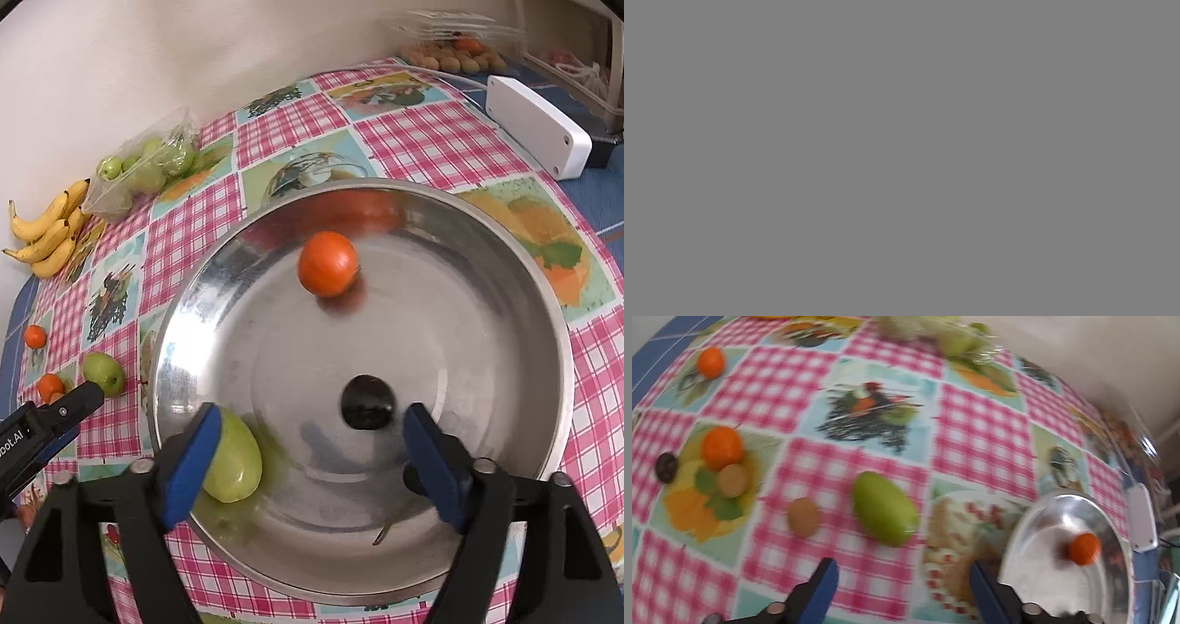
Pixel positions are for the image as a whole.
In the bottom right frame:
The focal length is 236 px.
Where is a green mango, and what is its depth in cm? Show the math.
Pixel: (883, 508)
Endpoints: (852, 484), (912, 536)
Span in the image = √((912 - 852)² + (536 - 484)²) = 79 px
Physical span ≈ 5.2 cm
Distance = focal length × physical span / span in the image = 236 × 5.2 / 79 = 15.5 cm
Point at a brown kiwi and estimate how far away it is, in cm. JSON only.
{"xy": [802, 522], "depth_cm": 14.2}
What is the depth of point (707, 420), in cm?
16.9
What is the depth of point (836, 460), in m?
0.185
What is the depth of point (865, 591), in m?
0.153
